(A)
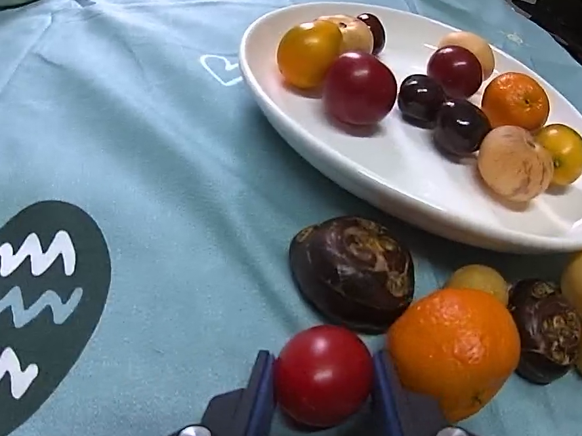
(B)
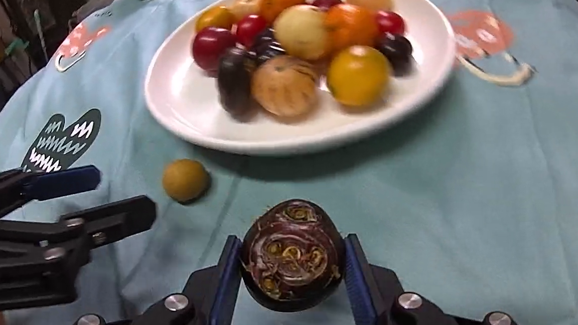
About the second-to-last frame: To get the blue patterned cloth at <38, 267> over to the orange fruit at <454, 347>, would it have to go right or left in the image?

right

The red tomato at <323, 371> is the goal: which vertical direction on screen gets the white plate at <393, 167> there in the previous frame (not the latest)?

down

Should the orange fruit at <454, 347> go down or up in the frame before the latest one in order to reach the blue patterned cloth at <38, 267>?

up

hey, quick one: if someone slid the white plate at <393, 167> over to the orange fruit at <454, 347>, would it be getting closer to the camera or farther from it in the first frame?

closer

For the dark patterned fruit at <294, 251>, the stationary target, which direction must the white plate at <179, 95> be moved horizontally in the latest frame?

right

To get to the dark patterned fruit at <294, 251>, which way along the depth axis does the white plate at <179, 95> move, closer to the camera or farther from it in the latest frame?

closer

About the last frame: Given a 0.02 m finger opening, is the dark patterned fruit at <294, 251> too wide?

yep

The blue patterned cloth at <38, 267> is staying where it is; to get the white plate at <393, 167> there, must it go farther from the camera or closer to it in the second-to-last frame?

closer

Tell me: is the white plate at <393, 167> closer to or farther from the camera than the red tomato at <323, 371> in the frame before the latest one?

farther

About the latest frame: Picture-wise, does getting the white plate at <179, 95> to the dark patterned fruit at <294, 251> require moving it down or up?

down

